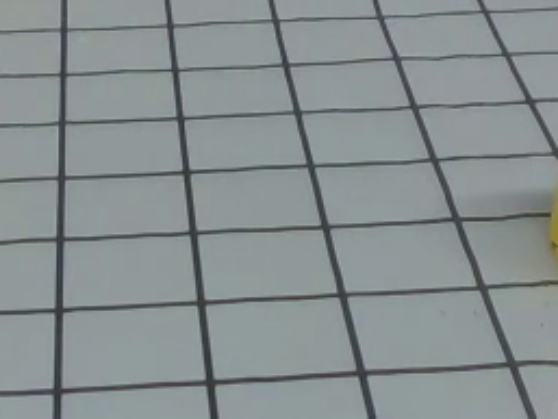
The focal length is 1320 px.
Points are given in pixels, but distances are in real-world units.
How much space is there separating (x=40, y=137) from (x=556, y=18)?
25.2cm

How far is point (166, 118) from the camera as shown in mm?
553

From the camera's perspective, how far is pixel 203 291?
457 millimetres

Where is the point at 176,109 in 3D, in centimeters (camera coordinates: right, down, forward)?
(-4.3, -4.2, 56.0)

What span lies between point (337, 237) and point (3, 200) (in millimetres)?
128

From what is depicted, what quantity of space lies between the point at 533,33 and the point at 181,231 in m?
0.22

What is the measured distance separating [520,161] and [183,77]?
0.15 m

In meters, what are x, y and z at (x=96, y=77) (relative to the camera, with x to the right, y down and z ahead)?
(-0.080, -0.058, 0.581)

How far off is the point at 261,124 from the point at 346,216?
0.240ft

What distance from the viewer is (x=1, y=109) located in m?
0.56

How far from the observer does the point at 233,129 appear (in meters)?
0.55

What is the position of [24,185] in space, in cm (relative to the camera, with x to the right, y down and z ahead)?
(-9.8, -0.9, 50.9)

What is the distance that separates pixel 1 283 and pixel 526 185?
20.4 cm

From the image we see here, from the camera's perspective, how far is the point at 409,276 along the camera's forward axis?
46.7cm

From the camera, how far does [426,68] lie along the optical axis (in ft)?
1.94

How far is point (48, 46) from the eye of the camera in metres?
0.60

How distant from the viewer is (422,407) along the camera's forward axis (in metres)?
0.41

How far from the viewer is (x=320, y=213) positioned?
1.636ft
